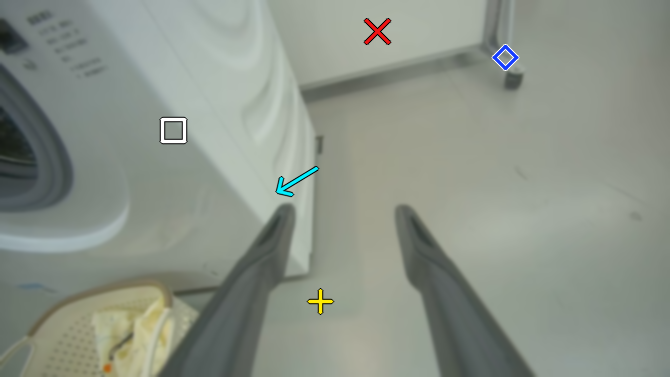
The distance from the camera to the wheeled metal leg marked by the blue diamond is 68.6 cm.
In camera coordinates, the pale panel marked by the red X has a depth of 68.6 cm.
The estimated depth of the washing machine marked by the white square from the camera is 21.3 cm.
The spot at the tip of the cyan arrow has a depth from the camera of 38.1 cm.
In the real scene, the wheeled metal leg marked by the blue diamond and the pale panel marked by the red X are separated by 35.6 cm, point to point.
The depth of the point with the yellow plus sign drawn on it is 43.3 cm.
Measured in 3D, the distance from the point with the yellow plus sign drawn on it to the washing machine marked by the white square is 34.5 cm.
